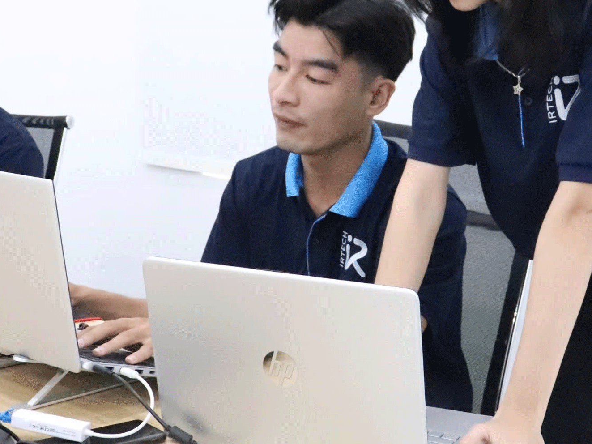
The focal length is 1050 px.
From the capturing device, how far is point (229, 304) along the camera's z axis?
1103 mm

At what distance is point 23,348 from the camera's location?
1361 mm

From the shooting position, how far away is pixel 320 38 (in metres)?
1.66

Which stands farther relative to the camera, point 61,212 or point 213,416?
point 61,212

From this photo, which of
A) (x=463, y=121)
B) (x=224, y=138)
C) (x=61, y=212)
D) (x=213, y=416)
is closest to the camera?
(x=213, y=416)

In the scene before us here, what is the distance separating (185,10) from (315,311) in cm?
227

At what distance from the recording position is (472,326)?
1584 mm

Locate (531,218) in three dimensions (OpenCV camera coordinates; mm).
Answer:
(319, -6, 1434)

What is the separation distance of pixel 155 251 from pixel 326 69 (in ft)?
6.03

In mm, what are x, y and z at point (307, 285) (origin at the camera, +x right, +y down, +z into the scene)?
(11, 63, 1038)

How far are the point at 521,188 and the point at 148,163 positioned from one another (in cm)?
212

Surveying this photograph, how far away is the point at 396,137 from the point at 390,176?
0.35 feet

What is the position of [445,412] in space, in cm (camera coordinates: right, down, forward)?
(19, 24, 133)

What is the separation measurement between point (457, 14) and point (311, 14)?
36 centimetres

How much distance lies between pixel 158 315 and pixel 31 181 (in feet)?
0.76

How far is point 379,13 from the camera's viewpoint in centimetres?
170

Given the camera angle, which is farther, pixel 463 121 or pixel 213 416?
pixel 463 121

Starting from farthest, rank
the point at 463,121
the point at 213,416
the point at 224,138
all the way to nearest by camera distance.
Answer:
the point at 224,138
the point at 463,121
the point at 213,416

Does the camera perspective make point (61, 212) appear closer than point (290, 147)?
No

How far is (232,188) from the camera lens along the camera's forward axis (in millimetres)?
1817

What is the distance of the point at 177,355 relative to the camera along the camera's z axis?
3.85 feet

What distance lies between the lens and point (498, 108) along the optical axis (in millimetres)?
1385

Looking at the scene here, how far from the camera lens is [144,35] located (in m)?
3.31
